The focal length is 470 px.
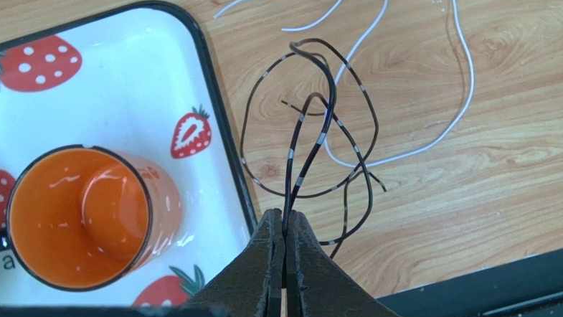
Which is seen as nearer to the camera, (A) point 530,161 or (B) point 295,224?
(B) point 295,224

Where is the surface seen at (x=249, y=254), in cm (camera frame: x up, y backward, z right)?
(-2.1, -10.3, -0.7)

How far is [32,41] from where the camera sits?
1.189 ft

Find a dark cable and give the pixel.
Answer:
[369,118]

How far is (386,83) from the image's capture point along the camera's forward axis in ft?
1.19

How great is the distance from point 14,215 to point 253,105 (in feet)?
0.59

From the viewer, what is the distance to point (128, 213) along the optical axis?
14.05 inches

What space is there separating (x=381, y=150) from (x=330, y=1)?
4.90 inches

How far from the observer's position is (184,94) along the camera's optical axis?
363 mm

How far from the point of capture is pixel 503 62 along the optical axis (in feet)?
1.18

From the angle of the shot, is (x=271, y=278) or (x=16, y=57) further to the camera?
(x=16, y=57)

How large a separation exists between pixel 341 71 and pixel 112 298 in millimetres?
249

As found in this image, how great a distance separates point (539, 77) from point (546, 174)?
0.08 meters

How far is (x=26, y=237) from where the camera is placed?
0.937 ft

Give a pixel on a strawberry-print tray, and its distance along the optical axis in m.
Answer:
[146,64], 0.366 m

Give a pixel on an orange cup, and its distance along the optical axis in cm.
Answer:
(82, 214), 35.2 cm

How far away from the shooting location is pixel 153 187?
28.7 centimetres

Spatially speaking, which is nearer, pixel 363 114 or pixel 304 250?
pixel 304 250

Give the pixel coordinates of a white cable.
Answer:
(471, 71)

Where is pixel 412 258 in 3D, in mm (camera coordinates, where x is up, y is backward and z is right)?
(-77, -354, 100)

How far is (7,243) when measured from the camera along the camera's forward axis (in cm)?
29.9
